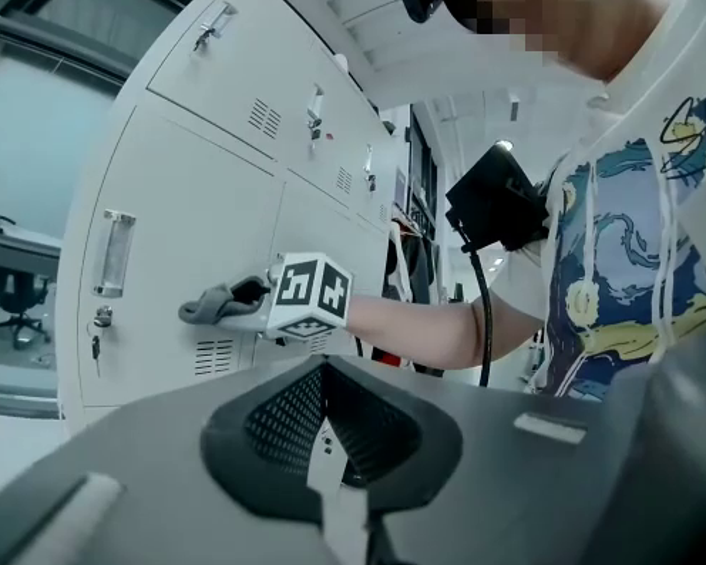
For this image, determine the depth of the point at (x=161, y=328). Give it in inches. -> Around 9.5 in
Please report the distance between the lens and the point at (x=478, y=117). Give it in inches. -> Around 150.6 in
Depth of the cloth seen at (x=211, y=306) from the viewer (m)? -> Around 0.250 m
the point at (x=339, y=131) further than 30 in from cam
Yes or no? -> No
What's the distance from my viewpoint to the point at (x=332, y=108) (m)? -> Around 0.476 m
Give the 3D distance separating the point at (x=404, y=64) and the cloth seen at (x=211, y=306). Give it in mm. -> Around 2108 mm
